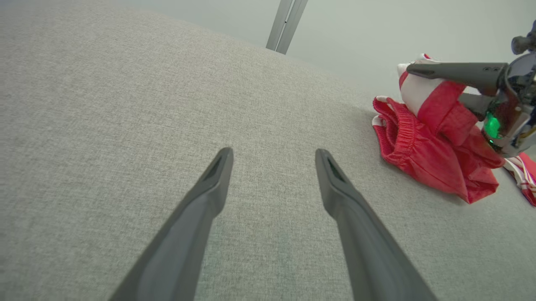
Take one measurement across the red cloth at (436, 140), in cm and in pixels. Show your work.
Physical size ≈ 8.3 cm
Edge pixels: (419, 181), (450, 109)
Apparent size = √((450 − 419)² + (181 − 109)²) = 78 px
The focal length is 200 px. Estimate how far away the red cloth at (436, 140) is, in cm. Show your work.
Distance from the camera = focal length × physical size / apparent size = 200 × 8.3 / 78 = 21.3 cm
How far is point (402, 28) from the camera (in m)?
0.641
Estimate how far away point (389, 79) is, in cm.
76.8
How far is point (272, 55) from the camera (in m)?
0.370
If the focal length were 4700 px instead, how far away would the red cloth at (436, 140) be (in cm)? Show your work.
Distance from the camera = focal length × physical size / apparent size = 4700 × 8.3 / 78 = 500.1 cm
